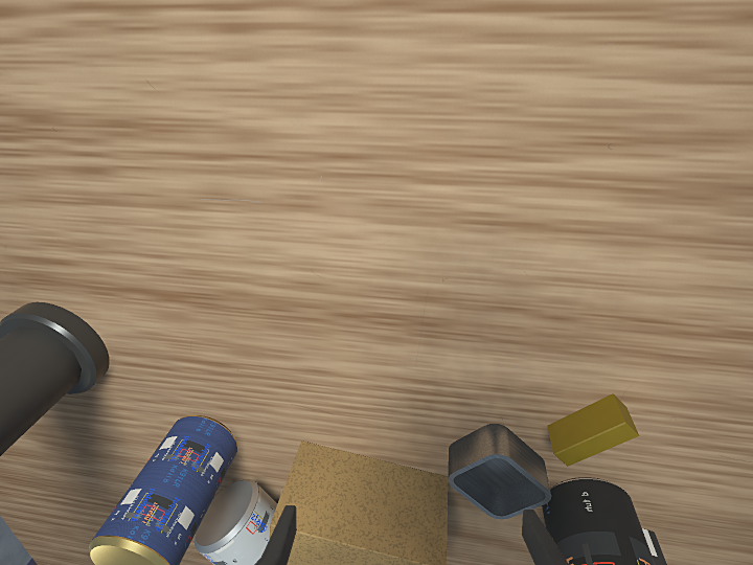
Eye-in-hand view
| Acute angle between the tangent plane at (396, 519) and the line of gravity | 0 deg |
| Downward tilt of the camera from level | 58 deg |
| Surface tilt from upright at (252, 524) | 19 deg |
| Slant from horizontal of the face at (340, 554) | 0 deg |
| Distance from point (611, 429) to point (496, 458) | 10 cm |
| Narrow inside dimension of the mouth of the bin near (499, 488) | 5 cm |
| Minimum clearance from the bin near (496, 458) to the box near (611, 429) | 3 cm |
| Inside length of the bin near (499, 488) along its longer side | 6 cm |
